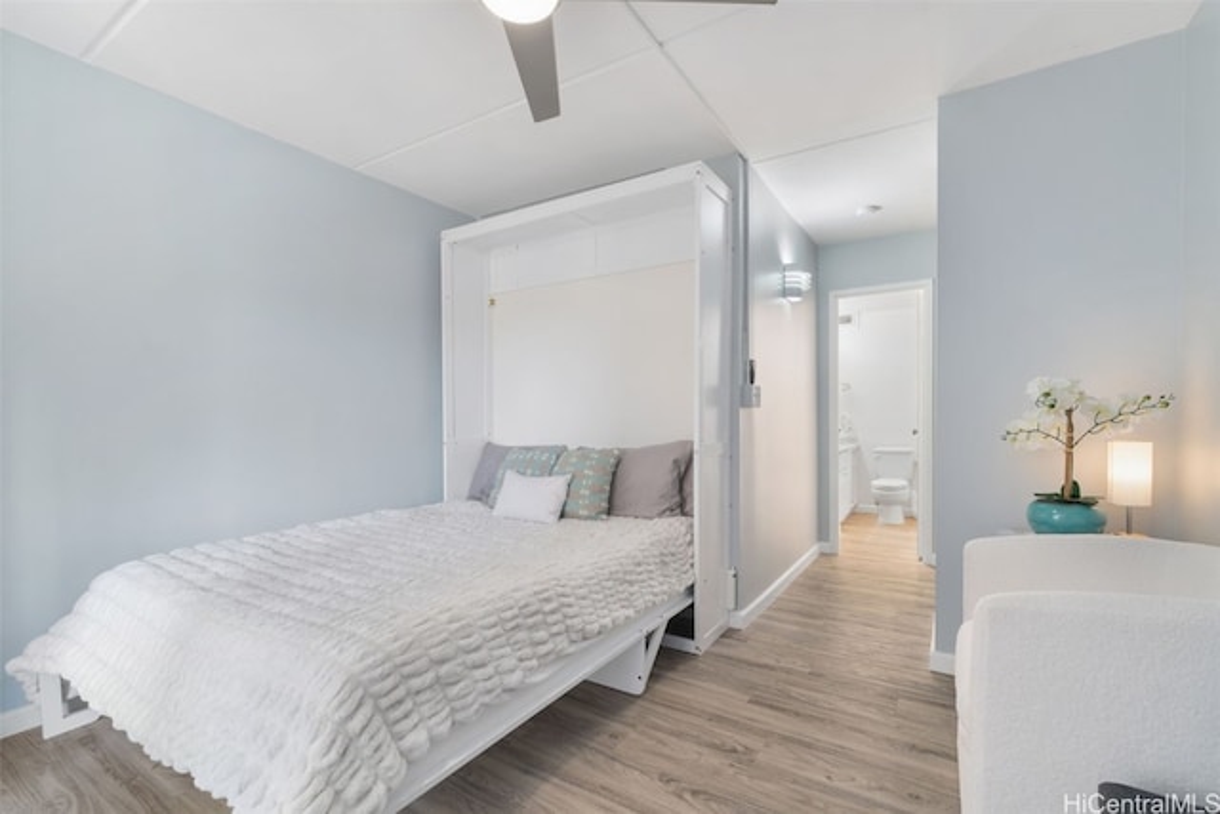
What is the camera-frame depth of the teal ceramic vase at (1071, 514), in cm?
182.0
